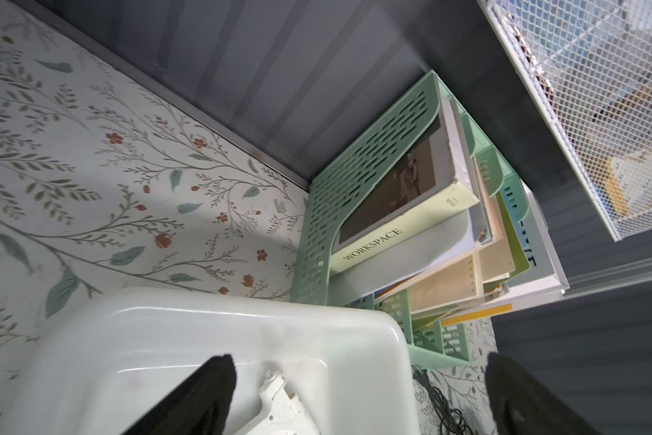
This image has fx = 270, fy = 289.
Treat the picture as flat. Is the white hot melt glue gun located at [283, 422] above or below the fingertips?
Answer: Below.
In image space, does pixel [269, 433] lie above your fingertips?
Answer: No.
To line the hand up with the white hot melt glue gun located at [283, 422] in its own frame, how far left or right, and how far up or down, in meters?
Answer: Left: 0.079 m / down: 0.231 m.
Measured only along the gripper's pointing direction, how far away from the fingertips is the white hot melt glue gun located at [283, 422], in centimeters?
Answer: 10.3 cm.
